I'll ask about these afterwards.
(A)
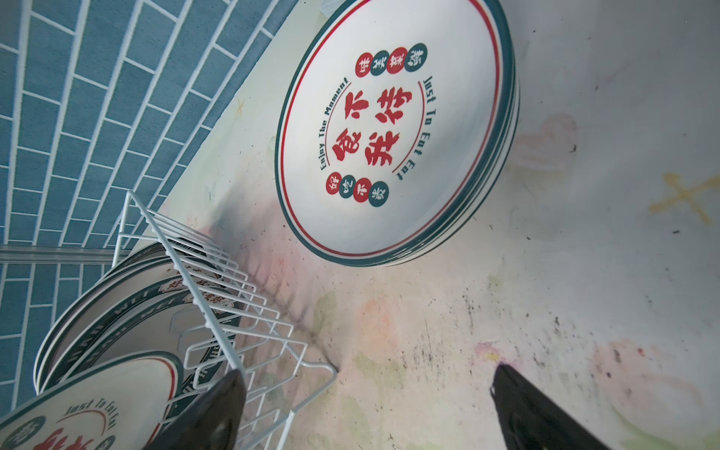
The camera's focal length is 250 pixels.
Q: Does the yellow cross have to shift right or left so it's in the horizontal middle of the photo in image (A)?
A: left
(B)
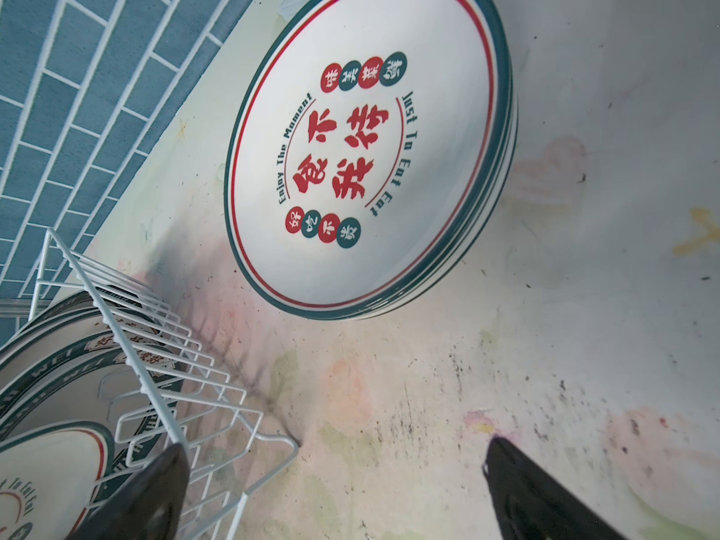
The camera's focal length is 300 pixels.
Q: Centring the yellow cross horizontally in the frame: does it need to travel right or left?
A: left
